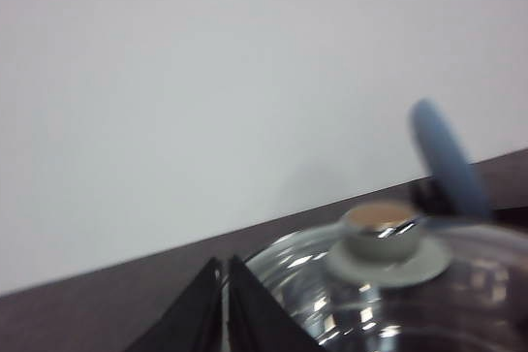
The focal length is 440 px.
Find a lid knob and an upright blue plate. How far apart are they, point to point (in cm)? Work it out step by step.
Lid knob: pixel (382, 226), depth ≈ 26.1 cm
Upright blue plate: pixel (446, 159), depth ≈ 49.6 cm
Difference across the image ≈ 15.7 cm
Depth difference = 49.6 − 26.1 = 23.5 cm
Total distance = √(difference across the image² + depth difference²) = √(15.7² + 23.5²) = 28.3 cm
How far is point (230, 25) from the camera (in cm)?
74.9
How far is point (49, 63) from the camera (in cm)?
69.6
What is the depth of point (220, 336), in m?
0.112
